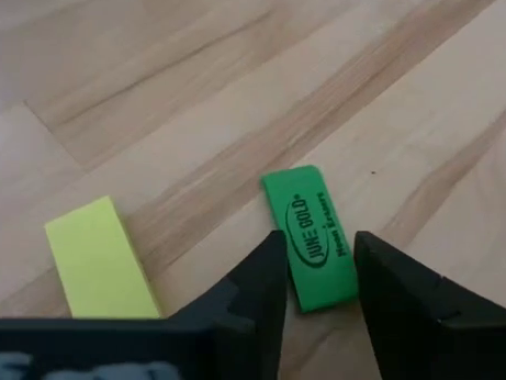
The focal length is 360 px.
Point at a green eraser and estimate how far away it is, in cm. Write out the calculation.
Pixel: (310, 237)
Endpoints: (292, 169), (333, 305)
Size in pixels = √((333 − 292)² + (305 − 169)²) = 142 px
True size ≈ 4.4 cm
Depth = focal length × true size ÷ size in pixels = 360 × 4.4 ÷ 142 = 11.2 cm
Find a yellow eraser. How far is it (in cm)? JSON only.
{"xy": [100, 258], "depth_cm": 9.8}
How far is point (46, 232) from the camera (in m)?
0.102
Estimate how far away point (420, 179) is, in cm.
12.6
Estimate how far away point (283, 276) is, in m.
0.087
